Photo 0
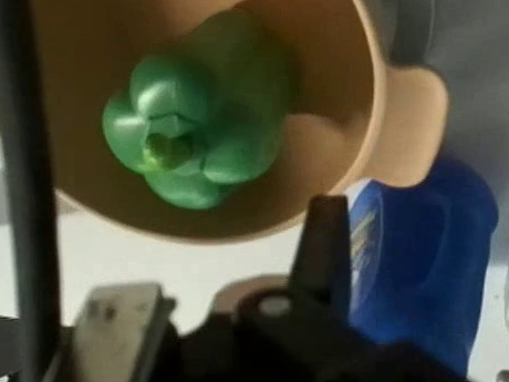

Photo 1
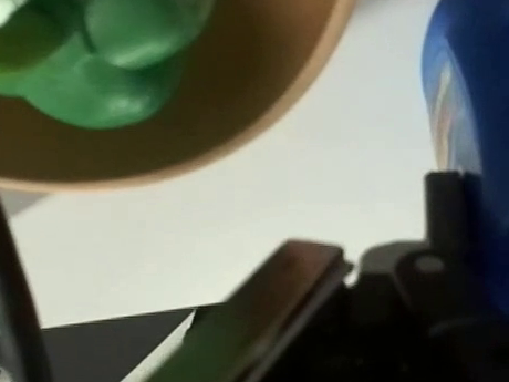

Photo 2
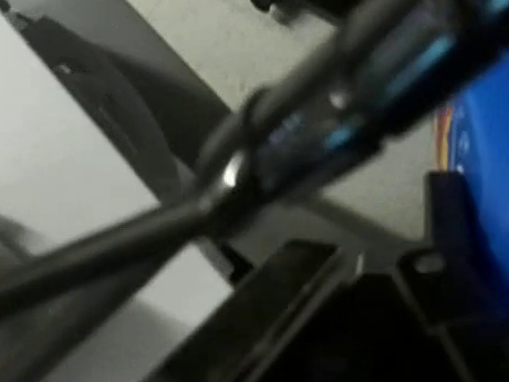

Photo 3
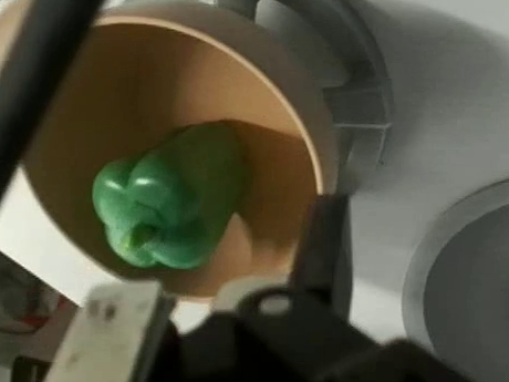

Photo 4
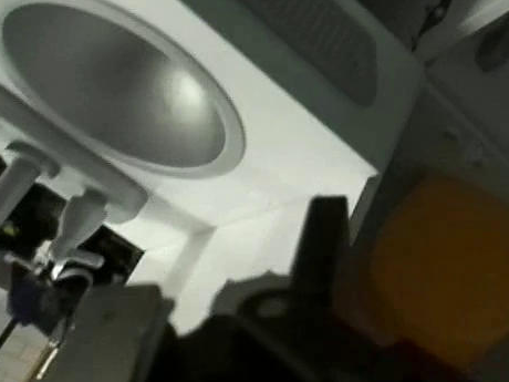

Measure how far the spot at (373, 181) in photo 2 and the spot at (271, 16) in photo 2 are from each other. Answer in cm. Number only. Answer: 31.6
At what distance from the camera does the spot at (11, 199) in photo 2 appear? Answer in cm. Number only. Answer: 38.5
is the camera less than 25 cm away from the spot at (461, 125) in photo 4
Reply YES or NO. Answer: NO
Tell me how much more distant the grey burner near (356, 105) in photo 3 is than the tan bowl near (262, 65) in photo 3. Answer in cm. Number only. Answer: 5.6
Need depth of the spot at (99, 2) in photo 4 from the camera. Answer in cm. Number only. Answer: 42.3
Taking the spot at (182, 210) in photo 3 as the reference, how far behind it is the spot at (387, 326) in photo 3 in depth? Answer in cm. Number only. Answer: 10.4
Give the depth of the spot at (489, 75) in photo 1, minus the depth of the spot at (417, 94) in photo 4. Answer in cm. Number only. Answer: -33.5
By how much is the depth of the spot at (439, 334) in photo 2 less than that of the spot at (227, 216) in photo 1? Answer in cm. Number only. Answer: 18.4
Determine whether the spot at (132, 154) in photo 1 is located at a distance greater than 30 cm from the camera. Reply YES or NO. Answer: NO
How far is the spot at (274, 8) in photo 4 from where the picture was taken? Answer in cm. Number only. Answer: 42.6
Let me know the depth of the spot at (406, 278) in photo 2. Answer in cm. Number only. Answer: 12.1
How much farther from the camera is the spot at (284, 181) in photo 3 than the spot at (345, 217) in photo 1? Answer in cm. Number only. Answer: 6.6
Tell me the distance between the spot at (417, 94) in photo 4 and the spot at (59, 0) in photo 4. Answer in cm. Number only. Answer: 20.7
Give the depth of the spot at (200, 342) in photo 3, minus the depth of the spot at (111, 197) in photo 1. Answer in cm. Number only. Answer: -16.6
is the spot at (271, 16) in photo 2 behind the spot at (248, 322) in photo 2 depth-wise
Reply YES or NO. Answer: YES
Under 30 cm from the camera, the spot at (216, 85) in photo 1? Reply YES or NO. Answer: YES
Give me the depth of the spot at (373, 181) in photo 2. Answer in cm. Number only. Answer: 128.7
